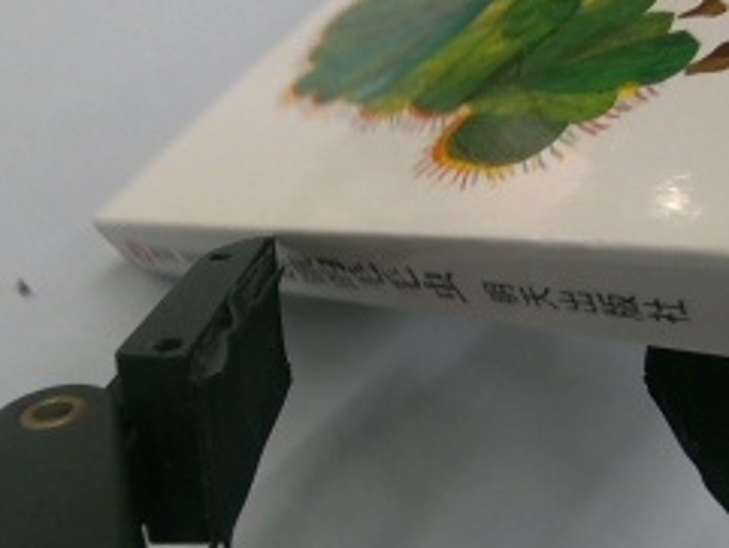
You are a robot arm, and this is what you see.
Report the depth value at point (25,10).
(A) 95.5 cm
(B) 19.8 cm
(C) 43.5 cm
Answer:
B
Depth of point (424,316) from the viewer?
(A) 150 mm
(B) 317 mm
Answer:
A
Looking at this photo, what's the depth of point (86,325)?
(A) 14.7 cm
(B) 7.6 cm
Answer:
A
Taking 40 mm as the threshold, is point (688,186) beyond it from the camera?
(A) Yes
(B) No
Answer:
A
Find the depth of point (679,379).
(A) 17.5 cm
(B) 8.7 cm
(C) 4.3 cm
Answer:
B
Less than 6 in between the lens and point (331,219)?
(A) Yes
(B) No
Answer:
A
